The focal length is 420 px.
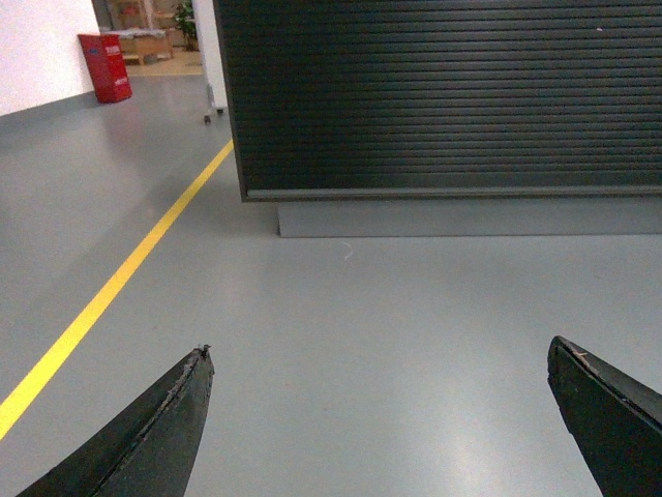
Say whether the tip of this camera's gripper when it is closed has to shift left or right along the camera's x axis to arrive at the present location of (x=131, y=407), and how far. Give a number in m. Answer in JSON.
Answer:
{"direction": "left", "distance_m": 0.048}

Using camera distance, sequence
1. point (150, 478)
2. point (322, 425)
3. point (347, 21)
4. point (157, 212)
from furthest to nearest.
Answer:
1. point (157, 212)
2. point (347, 21)
3. point (322, 425)
4. point (150, 478)

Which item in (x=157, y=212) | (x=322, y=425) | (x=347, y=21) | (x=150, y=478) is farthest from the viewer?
(x=157, y=212)

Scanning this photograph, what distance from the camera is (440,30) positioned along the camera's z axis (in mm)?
987

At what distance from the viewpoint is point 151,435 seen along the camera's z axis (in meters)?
0.073

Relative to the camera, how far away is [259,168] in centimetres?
116.2

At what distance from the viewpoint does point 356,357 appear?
0.873 m

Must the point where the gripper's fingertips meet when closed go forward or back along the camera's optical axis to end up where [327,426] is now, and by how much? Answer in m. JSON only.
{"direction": "forward", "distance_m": 0.632}

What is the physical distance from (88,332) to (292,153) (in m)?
0.671

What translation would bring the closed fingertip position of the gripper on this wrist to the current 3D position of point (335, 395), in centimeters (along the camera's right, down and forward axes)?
(-1.7, 24.1, 69.0)

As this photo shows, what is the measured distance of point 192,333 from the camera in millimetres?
948

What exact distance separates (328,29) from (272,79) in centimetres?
18.1

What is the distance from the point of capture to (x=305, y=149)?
1.133m

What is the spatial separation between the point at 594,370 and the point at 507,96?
3.711 ft

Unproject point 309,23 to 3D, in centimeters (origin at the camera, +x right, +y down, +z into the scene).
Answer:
(-7.2, -55.9, 98.4)

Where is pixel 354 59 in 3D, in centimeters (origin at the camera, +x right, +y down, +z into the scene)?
(3.5, -48.9, 102.1)

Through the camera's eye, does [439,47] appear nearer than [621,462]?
No

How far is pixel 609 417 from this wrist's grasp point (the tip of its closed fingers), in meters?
0.049

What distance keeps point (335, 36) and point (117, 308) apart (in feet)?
2.815

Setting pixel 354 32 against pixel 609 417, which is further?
pixel 354 32

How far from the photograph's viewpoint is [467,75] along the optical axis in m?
1.034

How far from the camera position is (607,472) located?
0.082m

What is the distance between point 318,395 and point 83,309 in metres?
0.659

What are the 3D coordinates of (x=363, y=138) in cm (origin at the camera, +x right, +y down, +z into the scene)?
(6.3, -32.0, 111.3)

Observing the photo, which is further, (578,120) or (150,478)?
(578,120)

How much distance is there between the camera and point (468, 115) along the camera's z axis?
1.081 m

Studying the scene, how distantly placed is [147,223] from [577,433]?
154.8 centimetres
